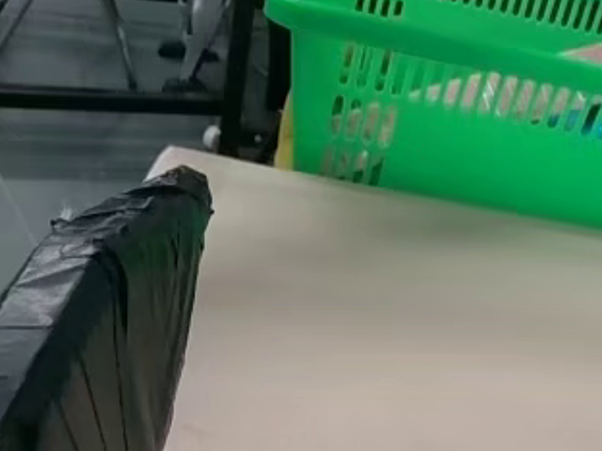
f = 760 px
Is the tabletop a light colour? Yes, the tabletop is a pale off-white.
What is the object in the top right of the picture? A green basket with slots
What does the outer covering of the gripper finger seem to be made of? It seems to be wrapped in black tape.
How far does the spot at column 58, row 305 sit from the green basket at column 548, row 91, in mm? 496
